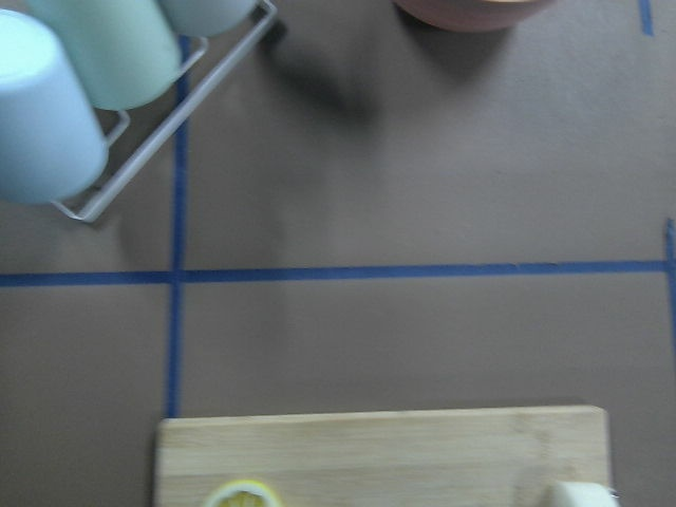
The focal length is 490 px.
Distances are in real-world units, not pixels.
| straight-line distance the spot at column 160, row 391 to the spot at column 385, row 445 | 0.17m |
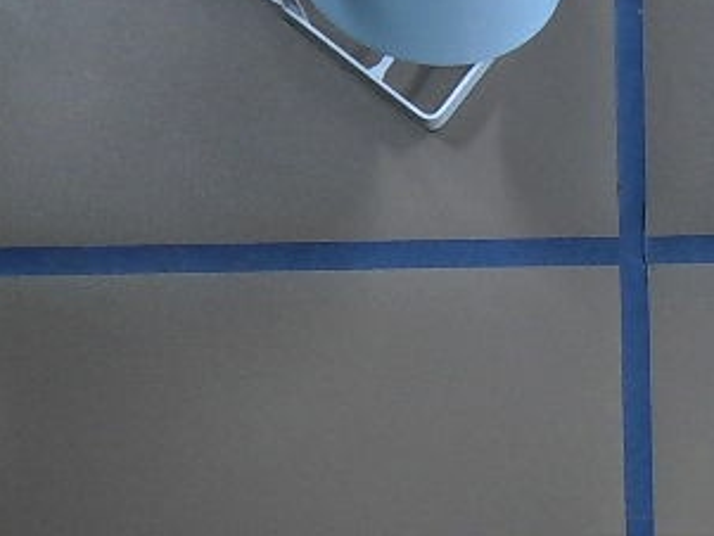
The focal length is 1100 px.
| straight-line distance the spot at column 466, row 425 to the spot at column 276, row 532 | 0.08m |
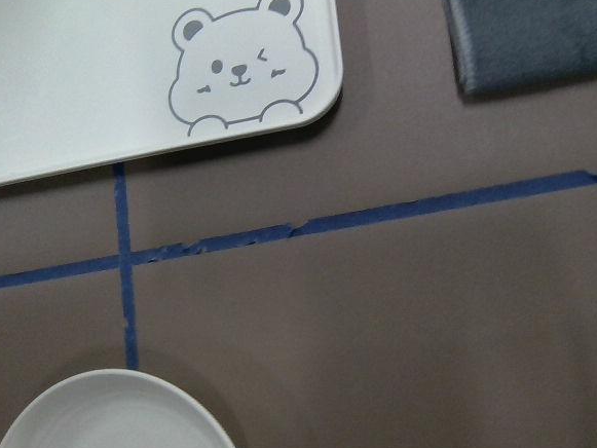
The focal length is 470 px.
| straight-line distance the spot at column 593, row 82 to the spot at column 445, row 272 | 0.14m |
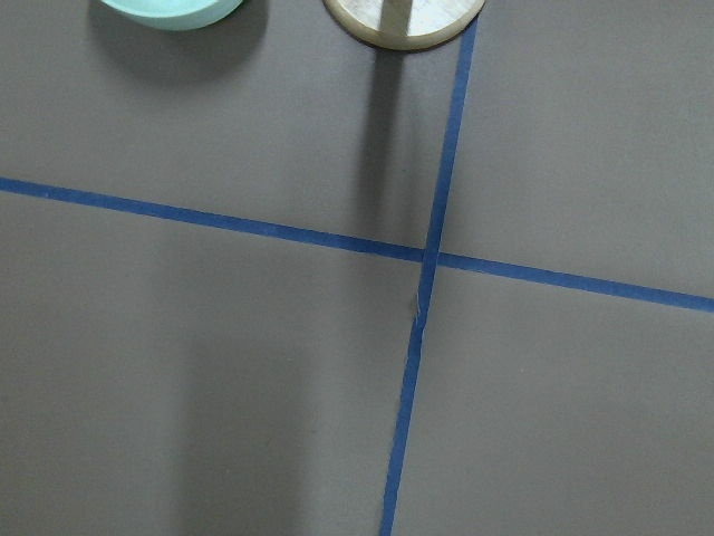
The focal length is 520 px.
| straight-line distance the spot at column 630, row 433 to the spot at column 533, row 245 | 0.15m |
